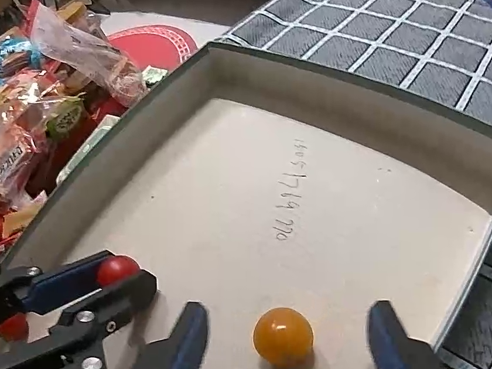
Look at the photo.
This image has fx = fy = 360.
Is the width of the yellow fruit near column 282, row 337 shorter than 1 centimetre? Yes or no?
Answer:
No
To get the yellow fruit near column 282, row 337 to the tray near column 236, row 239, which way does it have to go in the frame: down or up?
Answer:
up
